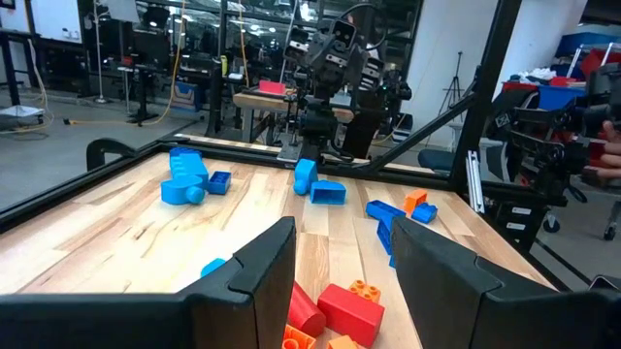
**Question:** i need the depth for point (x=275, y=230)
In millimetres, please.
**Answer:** The camera is 93 millimetres from point (x=275, y=230).

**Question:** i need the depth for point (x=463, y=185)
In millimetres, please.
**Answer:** The camera is 661 millimetres from point (x=463, y=185).

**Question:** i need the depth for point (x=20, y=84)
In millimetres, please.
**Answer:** The camera is 3275 millimetres from point (x=20, y=84).

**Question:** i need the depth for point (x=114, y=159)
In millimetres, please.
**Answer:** The camera is 576 millimetres from point (x=114, y=159).

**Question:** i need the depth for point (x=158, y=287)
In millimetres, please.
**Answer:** The camera is 298 millimetres from point (x=158, y=287).

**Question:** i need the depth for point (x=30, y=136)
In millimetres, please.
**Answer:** The camera is 2683 millimetres from point (x=30, y=136).

